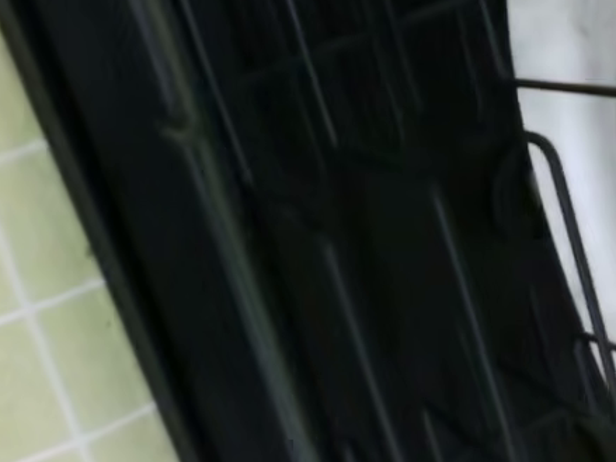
- So how far away from us is the shelf @ (308, 253) in this picture, in millimetres? A rough figure will do.
- 315 mm or so.
- In this image, is the spot at (0, 150) over 110 mm away from the camera? (yes/no)
- yes
- Give me the range from the camera to the spot at (394, 174). I need it in millimetres. A rough figure will do.
- I'd say 321 mm.
- does the spot at (258, 170) exceed 200 mm in distance from the camera
(yes/no)
- yes
